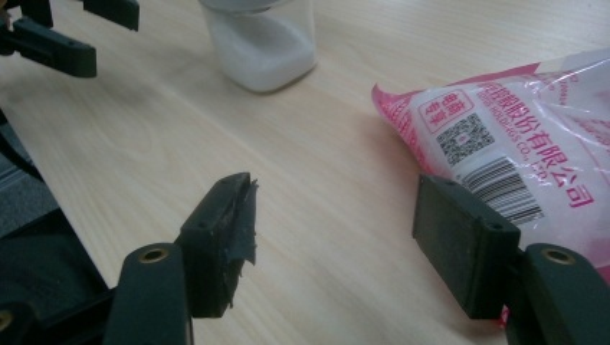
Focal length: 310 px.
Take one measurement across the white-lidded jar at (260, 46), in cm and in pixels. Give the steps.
Physical size ≈ 7.8 cm
Endpoints: (215, 46), (314, 46)
Size in the image = 314 − 215 = 99 px
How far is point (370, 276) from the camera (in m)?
0.154
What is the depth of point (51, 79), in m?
0.310
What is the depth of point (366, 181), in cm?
19.1
